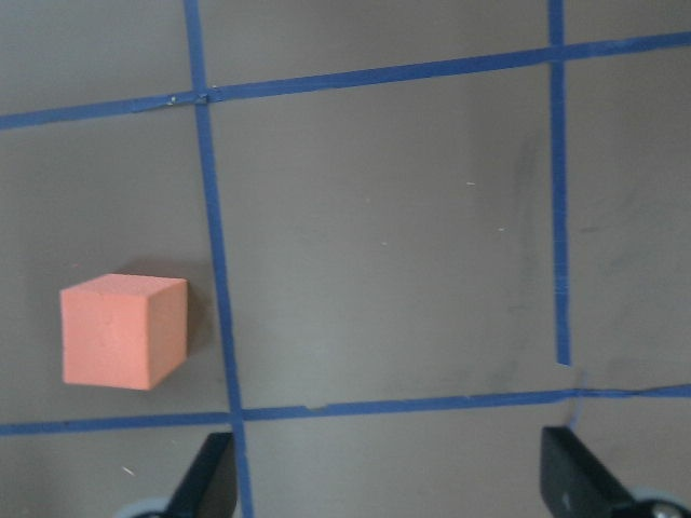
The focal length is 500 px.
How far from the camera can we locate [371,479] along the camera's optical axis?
0.38m

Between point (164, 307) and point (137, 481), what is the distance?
16.4 centimetres

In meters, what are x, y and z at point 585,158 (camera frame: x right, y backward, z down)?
(0.160, -0.335, -0.069)

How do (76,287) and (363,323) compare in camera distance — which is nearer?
(76,287)

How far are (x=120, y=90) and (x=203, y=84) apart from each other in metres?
0.06

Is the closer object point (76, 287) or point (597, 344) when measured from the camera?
point (76, 287)

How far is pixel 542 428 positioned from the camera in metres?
0.37

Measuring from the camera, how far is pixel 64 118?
1.169 ft

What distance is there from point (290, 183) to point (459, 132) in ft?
0.40

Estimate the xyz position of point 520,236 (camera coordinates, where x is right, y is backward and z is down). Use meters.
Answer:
(0.120, -0.347, -0.017)

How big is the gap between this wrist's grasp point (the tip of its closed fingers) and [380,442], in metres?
0.23

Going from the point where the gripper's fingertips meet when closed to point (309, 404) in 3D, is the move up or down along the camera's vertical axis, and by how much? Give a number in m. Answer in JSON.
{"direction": "down", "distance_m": 0.050}

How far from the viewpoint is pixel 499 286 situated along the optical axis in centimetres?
35.3

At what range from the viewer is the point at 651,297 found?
34.7cm

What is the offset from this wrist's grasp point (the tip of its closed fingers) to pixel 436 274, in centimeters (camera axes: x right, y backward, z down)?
(5.1, -19.4, -4.8)

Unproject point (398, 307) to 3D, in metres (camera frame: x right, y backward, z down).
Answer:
(0.037, -0.360, 0.033)

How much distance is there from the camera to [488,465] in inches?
14.74

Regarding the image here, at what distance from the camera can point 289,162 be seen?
35.0 cm

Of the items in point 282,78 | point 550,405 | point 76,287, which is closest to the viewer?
point 76,287

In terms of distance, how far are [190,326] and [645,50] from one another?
36.4cm

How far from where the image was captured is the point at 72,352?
316 mm

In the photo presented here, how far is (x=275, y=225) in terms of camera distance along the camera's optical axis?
357 millimetres

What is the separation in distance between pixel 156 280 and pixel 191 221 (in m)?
0.05

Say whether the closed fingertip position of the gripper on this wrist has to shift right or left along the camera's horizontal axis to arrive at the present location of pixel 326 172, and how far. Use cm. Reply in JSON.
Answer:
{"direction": "left", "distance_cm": 2.6}

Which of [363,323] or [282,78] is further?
[363,323]

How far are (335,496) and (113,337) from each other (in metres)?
0.21

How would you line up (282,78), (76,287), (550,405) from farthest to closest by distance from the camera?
(550,405), (282,78), (76,287)
